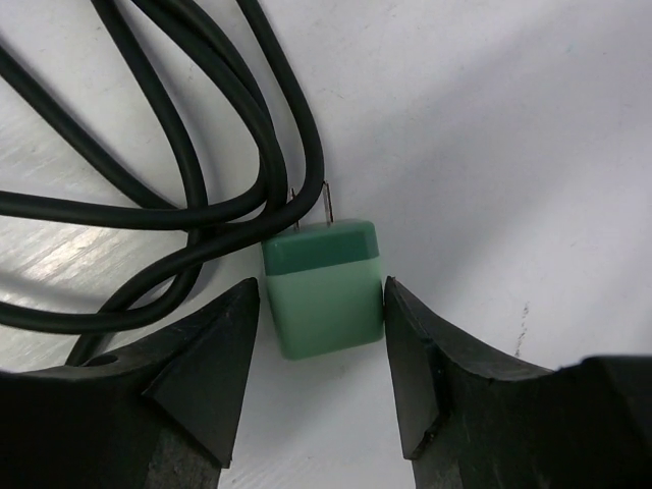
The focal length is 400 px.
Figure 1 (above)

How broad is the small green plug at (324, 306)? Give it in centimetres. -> 4.0 centimetres.
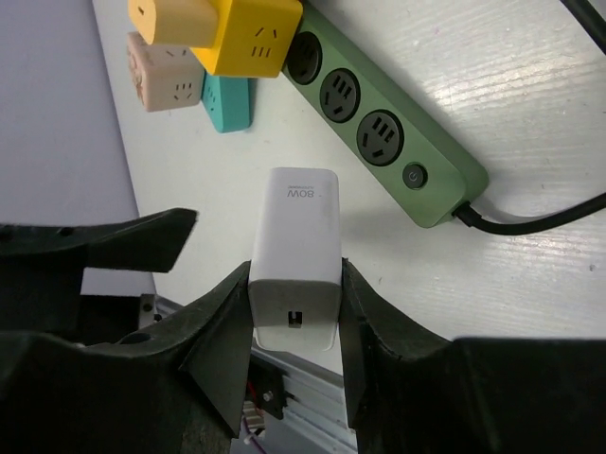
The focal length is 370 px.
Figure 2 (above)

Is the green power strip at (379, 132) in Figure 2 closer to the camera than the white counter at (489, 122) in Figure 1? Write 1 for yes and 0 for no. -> 0
